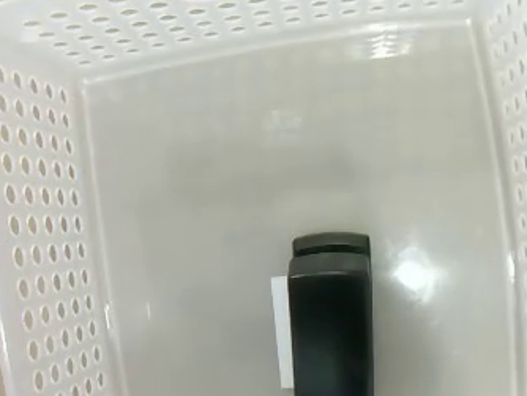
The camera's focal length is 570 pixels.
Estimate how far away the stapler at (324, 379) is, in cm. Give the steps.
Physical size ≈ 2.9 cm
Opposite edges: (292, 380), (372, 378)
Size in pixels = √((372 − 292)² + (380 − 378)²) = 80 px
Depth = focal length × physical size / size in pixels = 570 × 2.9 / 80 = 20.7 cm
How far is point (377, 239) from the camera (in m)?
0.239
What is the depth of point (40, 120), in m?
0.225
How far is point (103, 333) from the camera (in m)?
0.259
